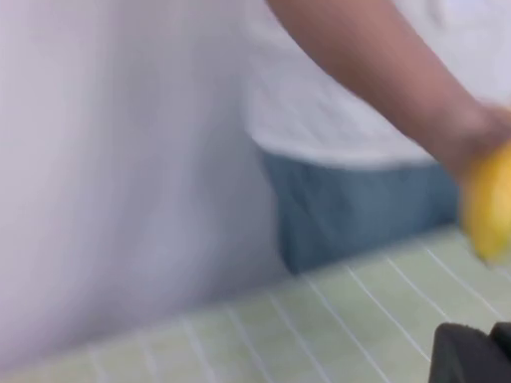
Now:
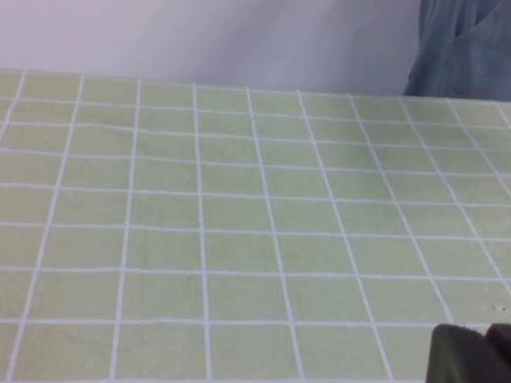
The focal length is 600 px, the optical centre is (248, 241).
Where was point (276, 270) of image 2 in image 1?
out of view
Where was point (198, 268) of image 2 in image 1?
out of view
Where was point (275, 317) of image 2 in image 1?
out of view
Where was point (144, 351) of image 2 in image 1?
out of view
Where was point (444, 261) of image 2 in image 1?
out of view
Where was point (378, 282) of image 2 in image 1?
out of view
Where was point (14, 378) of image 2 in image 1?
out of view
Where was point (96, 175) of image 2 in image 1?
out of view
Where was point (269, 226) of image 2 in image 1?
out of view
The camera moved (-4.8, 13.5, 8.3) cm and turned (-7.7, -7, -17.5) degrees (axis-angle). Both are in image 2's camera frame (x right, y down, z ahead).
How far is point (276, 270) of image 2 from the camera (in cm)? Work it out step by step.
Match in image 1: out of view, so can't triangulate
Depth by eye ≈ 39.0 cm
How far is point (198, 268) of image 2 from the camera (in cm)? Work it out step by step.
Match in image 1: out of view, so can't triangulate
Depth by eye ≈ 38.6 cm
